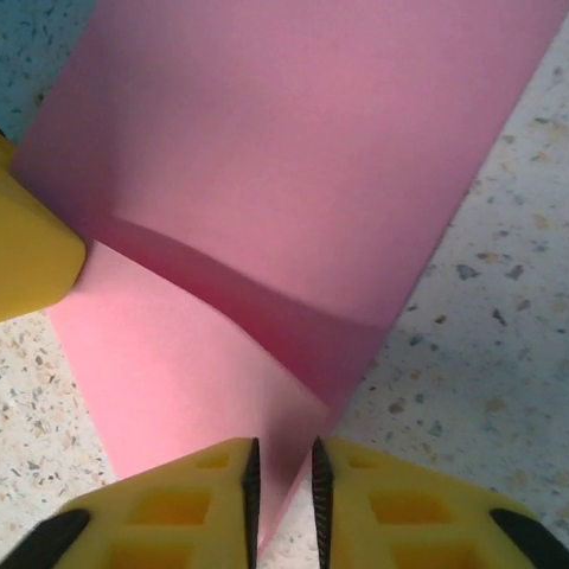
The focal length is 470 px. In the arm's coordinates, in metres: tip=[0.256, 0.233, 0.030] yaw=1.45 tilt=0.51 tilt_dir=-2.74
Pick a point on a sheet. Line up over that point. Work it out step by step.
Sheet: at (289, 154)
Going straight down, the gripper lands at: (308, 431)
Error right in the image ≈ -0.003 m
Error up in the image ≈ 0.067 m
Image right, in the arm's axes = (cos(yaw), sin(yaw)) = (cos(1.45), sin(1.45)) = (0.121, 0.993)
Image up, in the arm's axes = (-sin(yaw), cos(yaw)) = (-0.993, 0.121)
Move = error right × image right + error up × image up = -0.003 × (0.121, 0.993) + 0.067 × (-0.993, 0.121) = (-0.067, 0.005) m
New position = tip + move = (0.256, 0.233) + (-0.067, 0.005) = (0.189, 0.238) m
Length of the move = √((-0.067)² + 0.005²) = 0.067 m
Lined up already (within 0.02 m)? 0.067 ≥ 0.02, so no
